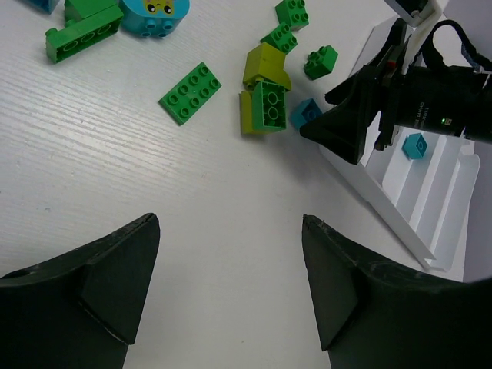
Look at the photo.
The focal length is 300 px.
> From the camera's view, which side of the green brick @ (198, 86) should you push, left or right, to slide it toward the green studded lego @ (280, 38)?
Left
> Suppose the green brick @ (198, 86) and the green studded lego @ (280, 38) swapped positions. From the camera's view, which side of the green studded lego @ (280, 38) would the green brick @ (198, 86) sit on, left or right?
Right
